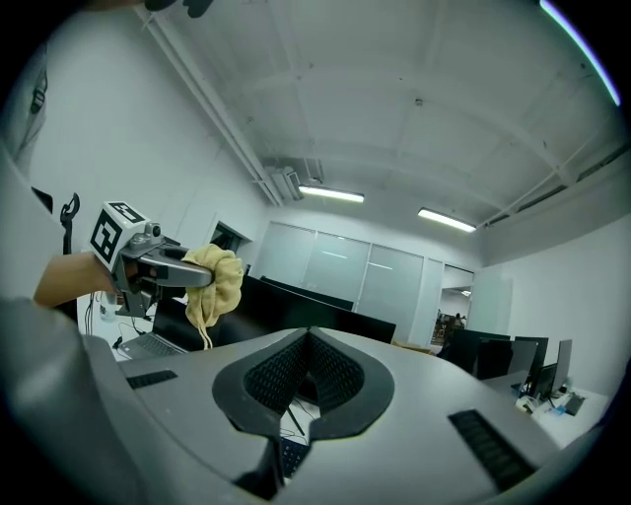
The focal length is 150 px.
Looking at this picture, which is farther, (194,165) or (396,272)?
(396,272)

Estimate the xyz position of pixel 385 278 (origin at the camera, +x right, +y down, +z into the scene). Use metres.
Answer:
(1.409, 0.506, 2.730)

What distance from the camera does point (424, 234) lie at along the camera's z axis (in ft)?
9.143

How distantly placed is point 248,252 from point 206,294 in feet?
11.254

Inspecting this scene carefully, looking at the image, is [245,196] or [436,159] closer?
[436,159]

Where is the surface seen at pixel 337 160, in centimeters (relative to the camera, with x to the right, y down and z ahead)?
(43.1, -168.4, 243.9)

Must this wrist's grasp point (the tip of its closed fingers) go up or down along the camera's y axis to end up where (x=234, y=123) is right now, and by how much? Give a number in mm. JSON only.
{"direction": "up", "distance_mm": 1801}

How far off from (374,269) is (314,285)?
4.056 feet

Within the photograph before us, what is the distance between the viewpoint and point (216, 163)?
1.900 m

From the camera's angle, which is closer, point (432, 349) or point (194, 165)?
point (194, 165)

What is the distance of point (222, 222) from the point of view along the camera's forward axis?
242.2 cm

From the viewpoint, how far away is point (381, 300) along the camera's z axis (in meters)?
2.646

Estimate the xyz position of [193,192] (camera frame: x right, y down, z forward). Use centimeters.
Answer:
(-172.8, -86.4, 171.6)

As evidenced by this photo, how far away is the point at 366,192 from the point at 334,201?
0.768 m

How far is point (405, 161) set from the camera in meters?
2.082

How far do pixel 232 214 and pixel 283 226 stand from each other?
1168mm

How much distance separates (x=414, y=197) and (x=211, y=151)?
4.021 m

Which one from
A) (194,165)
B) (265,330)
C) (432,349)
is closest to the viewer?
(265,330)

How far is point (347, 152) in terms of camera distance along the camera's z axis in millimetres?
2320

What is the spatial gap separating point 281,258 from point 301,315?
280.6 cm

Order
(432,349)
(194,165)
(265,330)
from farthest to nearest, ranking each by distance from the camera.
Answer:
(432,349) → (194,165) → (265,330)

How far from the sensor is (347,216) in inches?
124.79

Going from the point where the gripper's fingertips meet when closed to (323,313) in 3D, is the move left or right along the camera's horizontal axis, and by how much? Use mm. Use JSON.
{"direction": "right", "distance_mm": 38}

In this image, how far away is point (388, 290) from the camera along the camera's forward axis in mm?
2665

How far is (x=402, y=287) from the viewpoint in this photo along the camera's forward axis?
2631 millimetres

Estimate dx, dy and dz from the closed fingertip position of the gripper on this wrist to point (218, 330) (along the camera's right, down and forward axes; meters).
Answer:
(-0.406, 0.285, 0.430)

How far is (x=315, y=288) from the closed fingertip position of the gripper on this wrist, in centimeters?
289.3
